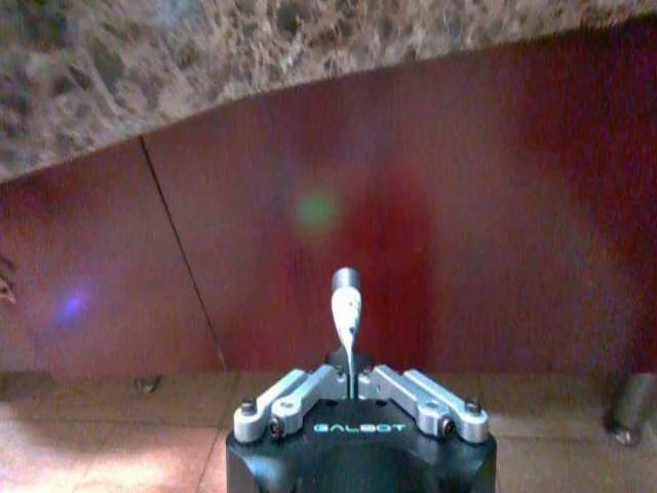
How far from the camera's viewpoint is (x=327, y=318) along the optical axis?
535 mm

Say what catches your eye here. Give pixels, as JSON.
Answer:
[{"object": "thin white strip", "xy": [347, 308]}]

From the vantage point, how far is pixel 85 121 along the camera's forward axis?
31.9 cm

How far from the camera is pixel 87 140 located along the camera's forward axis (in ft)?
1.08
